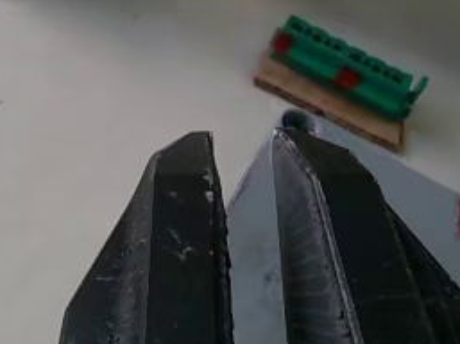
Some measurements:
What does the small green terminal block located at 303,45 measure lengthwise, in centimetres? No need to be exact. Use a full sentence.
End to end, the small green terminal block located at 303,45 spans about 5 centimetres.
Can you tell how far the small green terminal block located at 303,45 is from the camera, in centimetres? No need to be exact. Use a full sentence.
Along the camera's viewing axis, the small green terminal block located at 303,45 is 22 centimetres out.
